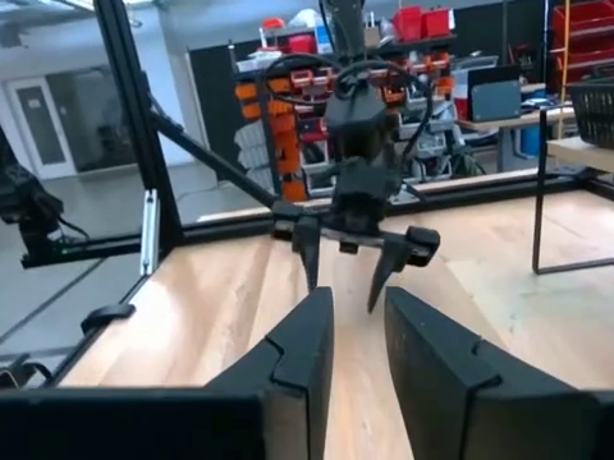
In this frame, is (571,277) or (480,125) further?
(480,125)

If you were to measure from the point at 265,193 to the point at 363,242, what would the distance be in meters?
0.30

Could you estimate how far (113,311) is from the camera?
0.52 metres

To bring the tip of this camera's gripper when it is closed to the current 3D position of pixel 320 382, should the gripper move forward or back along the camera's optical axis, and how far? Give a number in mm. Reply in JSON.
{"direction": "back", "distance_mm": 37}

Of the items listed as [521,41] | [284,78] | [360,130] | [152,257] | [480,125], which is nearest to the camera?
[360,130]

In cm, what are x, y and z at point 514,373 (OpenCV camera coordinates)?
(3.1, 2.2, 6.1)

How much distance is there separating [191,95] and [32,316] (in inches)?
111.49

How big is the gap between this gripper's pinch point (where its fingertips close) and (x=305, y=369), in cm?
4.7

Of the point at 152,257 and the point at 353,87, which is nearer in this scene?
the point at 353,87

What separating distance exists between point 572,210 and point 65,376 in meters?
0.70

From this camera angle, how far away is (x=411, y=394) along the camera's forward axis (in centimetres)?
8.3

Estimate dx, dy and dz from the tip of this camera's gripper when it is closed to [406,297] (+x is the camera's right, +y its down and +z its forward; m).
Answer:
(0.010, -0.003, -0.012)

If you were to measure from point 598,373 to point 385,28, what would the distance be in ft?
7.07

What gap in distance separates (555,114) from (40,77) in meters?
5.00

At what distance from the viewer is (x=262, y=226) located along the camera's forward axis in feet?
2.40

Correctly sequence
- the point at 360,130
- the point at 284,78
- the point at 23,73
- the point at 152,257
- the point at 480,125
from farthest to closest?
the point at 23,73
the point at 284,78
the point at 480,125
the point at 152,257
the point at 360,130

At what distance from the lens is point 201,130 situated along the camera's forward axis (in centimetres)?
443.6

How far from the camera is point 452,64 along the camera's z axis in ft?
7.40

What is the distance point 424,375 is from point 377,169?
0.36 meters

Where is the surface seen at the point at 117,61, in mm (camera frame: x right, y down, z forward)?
(-290, -257, 638)

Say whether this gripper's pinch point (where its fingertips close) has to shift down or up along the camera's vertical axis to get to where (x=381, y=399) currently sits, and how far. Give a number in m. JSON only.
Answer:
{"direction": "down", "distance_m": 0.112}

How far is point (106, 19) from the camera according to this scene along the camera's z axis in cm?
62.0

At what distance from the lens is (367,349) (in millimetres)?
380

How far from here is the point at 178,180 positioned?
4515 mm

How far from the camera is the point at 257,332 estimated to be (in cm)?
43.6

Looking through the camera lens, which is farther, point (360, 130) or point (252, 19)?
point (252, 19)

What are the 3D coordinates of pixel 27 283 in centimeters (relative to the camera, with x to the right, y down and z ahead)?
(-201.2, 38.3, 301.0)
